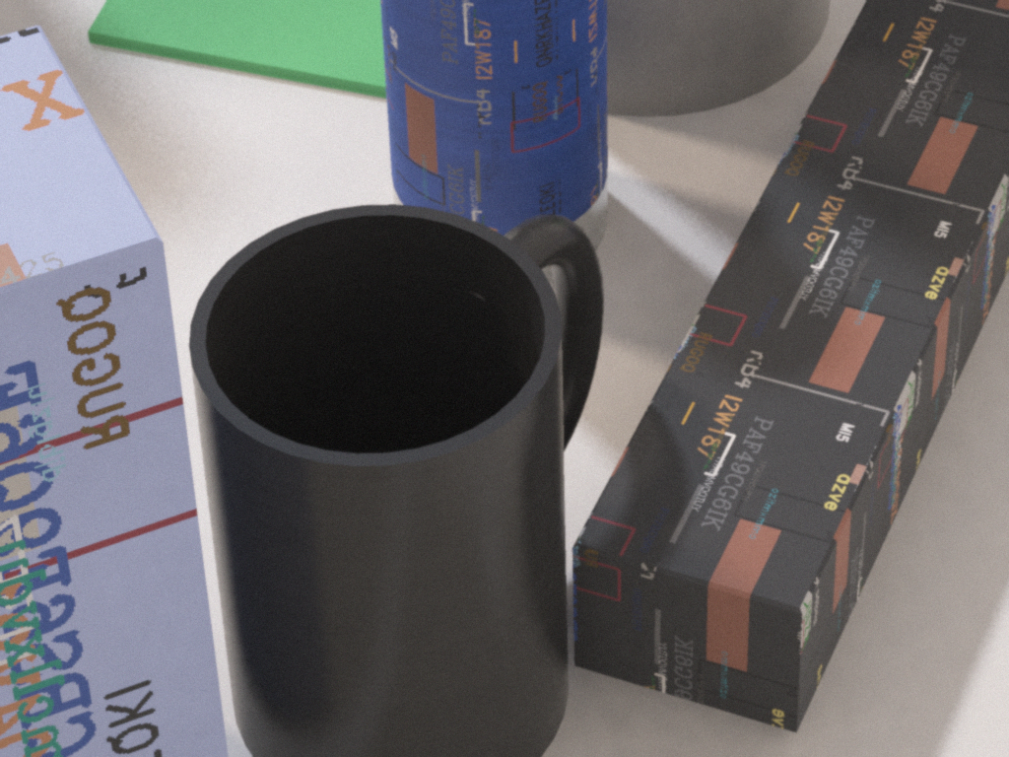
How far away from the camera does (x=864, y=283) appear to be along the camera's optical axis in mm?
752

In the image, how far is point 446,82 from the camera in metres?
0.766

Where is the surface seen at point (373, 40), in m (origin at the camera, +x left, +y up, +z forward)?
(0.031, 0.081, 0.863)

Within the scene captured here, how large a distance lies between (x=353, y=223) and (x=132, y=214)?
0.107m

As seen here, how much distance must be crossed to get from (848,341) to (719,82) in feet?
0.399

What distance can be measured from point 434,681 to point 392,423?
0.211 feet

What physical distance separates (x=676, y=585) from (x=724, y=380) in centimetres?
5.4

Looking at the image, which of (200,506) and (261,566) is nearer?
(261,566)

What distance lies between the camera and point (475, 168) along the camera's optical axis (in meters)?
0.781

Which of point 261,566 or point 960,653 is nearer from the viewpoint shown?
point 261,566

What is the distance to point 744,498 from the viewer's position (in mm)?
710

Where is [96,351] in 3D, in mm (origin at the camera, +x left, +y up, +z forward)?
(66, 4, 581)

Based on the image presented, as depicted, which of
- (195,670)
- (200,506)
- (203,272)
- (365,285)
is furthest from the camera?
(203,272)

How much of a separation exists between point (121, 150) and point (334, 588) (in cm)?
21.6

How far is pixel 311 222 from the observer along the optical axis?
0.676 metres

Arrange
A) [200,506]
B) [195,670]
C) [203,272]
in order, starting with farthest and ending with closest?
[203,272] → [200,506] → [195,670]

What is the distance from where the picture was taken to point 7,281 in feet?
1.854

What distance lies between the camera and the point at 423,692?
677 millimetres

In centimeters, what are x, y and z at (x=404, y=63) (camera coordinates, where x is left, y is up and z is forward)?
(2.1, 6.7, 77.2)

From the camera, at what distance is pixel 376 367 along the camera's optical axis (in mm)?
706

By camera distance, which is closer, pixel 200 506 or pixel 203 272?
pixel 200 506

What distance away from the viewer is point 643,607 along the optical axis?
2.320 ft

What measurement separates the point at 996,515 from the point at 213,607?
6.47 inches
